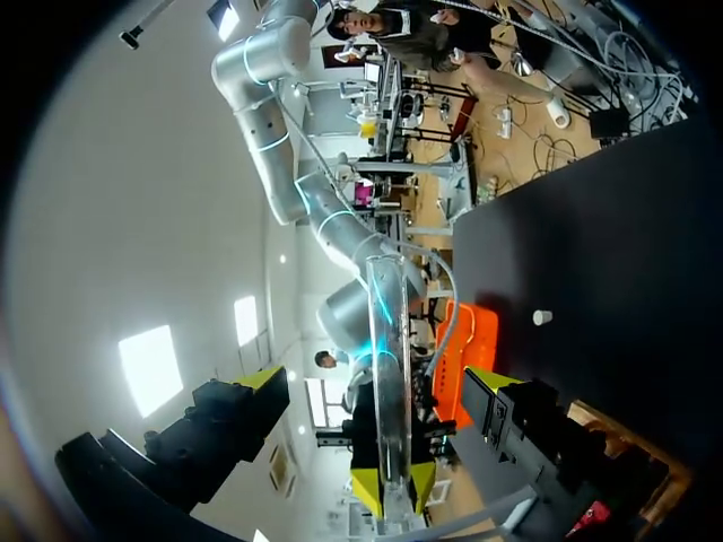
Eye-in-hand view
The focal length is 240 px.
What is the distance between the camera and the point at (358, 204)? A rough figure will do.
500 cm
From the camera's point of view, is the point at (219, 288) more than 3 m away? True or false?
false
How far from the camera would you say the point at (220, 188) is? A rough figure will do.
221 cm
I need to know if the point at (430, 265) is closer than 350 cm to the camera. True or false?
true
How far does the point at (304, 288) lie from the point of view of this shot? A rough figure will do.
518 cm
